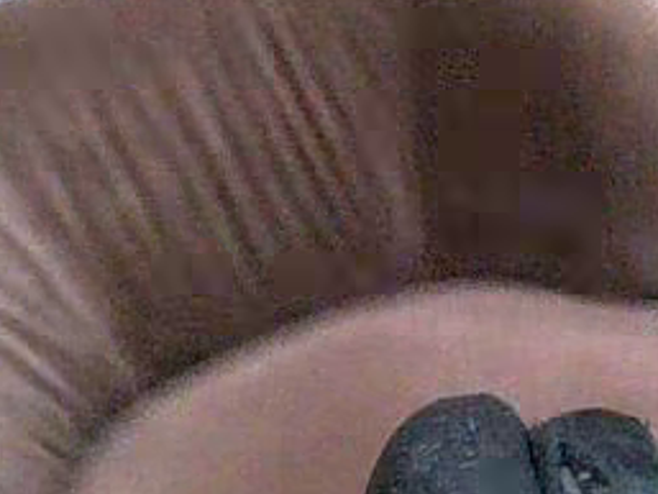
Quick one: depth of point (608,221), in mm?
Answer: 925mm
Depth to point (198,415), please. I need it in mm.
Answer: 939mm
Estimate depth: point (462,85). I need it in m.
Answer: 0.979m
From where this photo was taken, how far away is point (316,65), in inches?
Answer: 40.0in
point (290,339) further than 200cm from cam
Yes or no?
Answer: no
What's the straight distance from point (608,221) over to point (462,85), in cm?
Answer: 18.4cm
